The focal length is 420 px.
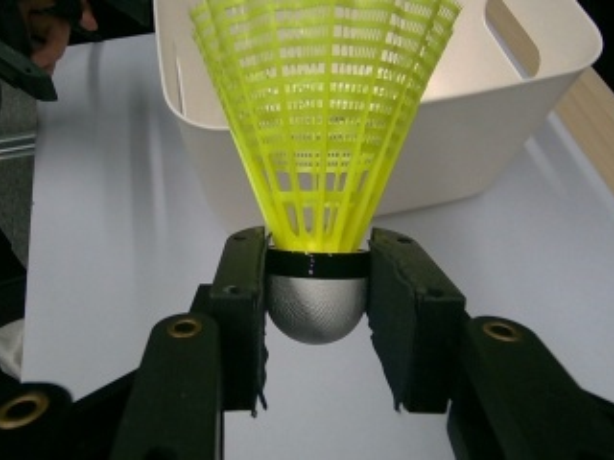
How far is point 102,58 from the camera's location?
17.28 inches

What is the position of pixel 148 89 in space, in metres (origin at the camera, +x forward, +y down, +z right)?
(0.422, -0.147, -0.165)

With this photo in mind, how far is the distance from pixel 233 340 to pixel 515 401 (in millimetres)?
43

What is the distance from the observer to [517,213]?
14.78 inches

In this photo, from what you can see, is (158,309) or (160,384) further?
(158,309)

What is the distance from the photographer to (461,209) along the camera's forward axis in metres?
0.373

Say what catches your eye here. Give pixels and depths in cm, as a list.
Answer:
- grey cork cap [315,305]: 9.0 cm

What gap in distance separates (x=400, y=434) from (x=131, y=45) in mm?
461

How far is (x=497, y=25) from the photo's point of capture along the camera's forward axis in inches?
15.10

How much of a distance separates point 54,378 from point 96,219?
0.436 feet

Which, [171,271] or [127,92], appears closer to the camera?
[171,271]

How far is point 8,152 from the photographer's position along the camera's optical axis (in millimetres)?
1154

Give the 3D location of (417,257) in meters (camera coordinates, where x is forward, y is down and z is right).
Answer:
(0.087, 0.006, 0.022)

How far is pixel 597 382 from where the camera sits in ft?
1.020

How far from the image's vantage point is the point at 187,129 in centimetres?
22.0

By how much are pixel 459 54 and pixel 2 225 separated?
1174 mm

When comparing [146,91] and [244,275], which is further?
[146,91]

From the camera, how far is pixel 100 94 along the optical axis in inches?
16.32
